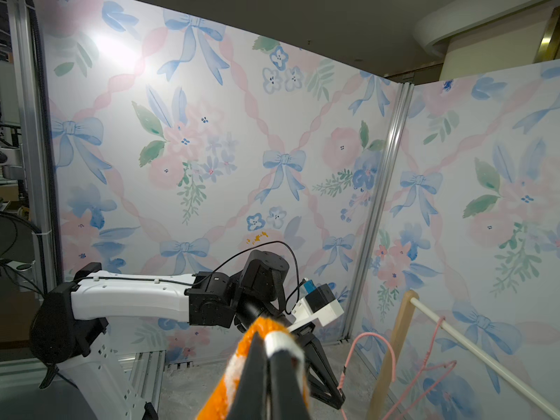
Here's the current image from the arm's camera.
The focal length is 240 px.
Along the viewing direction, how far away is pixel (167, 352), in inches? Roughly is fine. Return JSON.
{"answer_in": 32}

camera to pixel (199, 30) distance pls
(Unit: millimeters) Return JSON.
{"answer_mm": 581}

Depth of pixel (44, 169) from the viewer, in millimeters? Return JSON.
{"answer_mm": 554}

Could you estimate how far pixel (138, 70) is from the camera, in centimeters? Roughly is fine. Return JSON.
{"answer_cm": 57}

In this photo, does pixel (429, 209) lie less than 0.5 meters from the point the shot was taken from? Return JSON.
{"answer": false}

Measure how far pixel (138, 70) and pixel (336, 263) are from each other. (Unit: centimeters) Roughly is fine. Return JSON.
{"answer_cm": 85}

